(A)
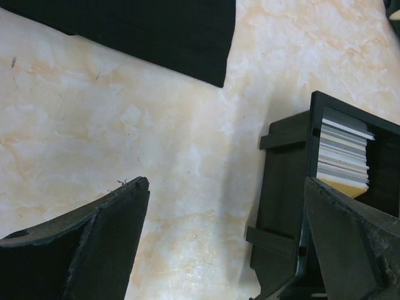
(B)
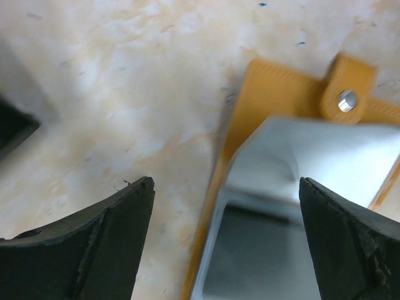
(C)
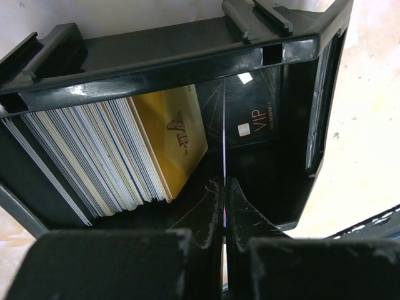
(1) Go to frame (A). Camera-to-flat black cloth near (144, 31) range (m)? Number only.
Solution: 0.23
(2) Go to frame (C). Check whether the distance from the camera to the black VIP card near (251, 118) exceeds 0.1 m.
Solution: Yes
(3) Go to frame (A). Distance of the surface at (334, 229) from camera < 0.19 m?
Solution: Yes
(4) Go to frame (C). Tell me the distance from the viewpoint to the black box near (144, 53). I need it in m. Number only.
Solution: 0.12
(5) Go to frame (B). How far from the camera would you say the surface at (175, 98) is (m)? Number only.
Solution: 0.16
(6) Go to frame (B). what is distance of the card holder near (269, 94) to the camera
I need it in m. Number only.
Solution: 0.14
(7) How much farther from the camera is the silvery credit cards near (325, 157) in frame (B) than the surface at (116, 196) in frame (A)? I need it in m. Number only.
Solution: 0.02
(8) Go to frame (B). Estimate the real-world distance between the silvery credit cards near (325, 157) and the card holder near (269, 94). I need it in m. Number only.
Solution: 0.04
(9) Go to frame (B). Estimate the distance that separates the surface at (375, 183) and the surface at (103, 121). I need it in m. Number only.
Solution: 0.16
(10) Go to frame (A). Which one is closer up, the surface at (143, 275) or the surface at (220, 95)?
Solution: surface at (143, 275)
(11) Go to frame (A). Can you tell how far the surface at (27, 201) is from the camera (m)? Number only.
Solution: 0.20
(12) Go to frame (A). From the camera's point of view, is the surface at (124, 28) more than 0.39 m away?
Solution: No
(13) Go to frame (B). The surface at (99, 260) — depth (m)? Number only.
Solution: 0.09
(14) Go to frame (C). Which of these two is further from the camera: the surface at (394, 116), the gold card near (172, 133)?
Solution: surface at (394, 116)
